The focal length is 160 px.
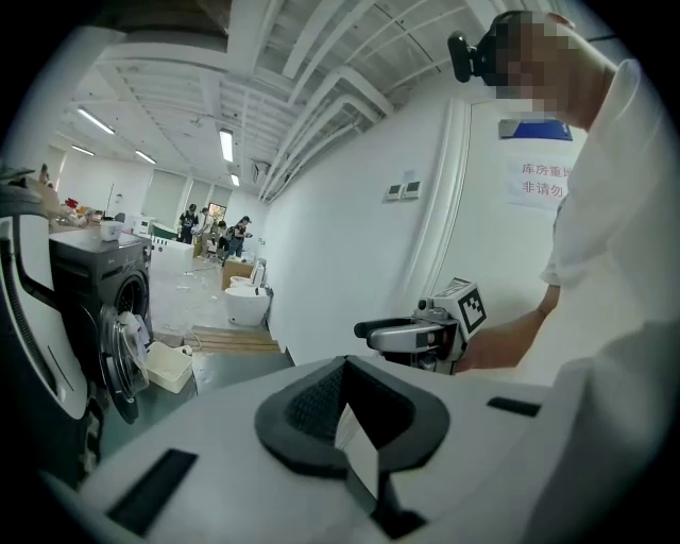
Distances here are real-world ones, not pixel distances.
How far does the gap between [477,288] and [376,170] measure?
38.56 inches

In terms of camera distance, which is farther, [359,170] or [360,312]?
[359,170]

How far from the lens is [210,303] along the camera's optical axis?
2.206 metres

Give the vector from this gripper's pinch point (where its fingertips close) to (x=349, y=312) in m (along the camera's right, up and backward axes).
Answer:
(0.032, -0.160, -0.778)

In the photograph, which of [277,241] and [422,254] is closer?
[422,254]

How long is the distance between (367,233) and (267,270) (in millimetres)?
2670

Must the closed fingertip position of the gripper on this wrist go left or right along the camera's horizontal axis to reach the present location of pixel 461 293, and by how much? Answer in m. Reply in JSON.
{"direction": "right", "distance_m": 0.161}

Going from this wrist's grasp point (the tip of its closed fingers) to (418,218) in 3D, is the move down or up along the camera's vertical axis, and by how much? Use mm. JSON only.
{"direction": "up", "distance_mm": 297}

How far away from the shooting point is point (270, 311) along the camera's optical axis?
227.1 centimetres

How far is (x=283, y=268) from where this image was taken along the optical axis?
2125 millimetres

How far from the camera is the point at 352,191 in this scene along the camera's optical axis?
108.2 cm

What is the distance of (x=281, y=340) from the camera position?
5.684 ft

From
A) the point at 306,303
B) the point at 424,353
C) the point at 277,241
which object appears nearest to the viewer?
the point at 424,353

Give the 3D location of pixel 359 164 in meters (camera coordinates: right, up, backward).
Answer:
(0.134, 0.847, -1.074)

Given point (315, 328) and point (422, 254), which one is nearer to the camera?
point (422, 254)

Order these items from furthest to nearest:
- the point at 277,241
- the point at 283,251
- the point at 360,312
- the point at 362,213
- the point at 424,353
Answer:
the point at 277,241 > the point at 283,251 > the point at 362,213 > the point at 360,312 > the point at 424,353

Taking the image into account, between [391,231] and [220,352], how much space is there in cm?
177.1

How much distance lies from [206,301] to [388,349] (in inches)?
122.08

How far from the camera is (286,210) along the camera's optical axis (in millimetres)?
2660

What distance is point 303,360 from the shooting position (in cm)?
123.3

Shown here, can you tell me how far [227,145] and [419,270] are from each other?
121.54 inches

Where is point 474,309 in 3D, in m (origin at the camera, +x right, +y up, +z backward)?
(0.191, -0.050, -0.190)

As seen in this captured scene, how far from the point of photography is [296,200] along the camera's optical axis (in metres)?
2.271

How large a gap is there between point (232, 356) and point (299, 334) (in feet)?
2.189

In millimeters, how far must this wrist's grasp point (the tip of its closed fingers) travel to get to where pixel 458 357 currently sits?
181

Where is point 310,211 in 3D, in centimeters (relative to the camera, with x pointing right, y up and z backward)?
(-34.6, 70.1, -168.9)

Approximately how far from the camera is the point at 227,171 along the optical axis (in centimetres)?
332.0
